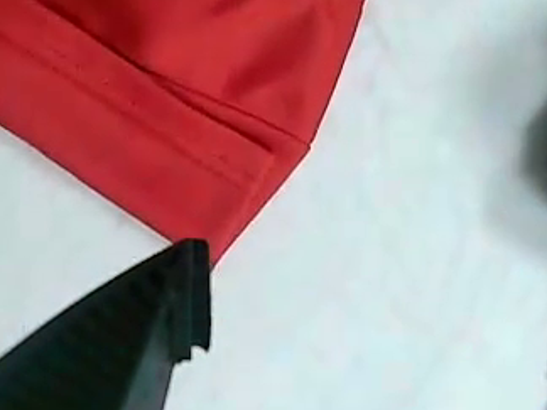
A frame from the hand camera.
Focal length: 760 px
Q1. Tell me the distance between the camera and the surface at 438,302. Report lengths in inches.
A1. 11.1 inches.

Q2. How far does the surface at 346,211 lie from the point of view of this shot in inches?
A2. 10.7 inches.

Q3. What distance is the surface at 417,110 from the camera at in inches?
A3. 10.7 inches.

